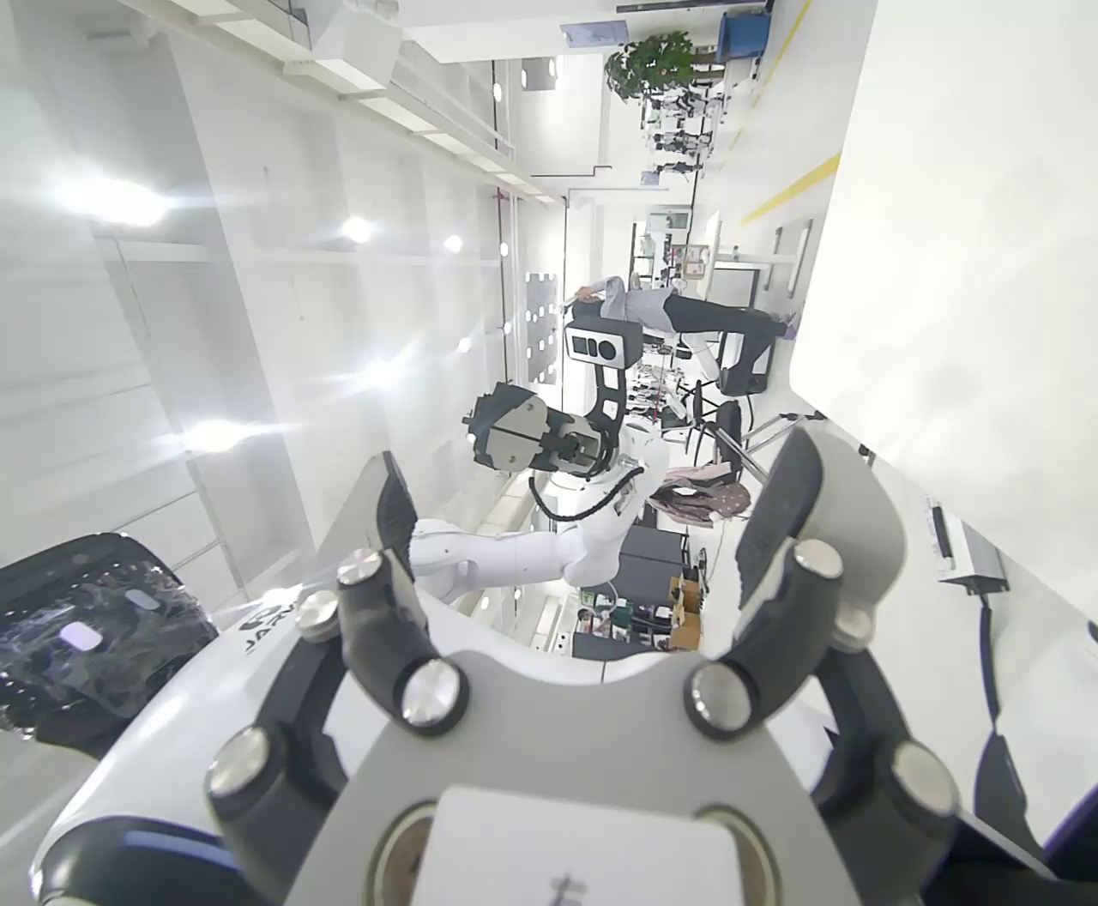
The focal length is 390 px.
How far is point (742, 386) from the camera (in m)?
2.805
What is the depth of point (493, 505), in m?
7.523
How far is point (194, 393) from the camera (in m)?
3.167
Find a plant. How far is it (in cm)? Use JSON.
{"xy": [657, 64], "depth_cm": 454.1}
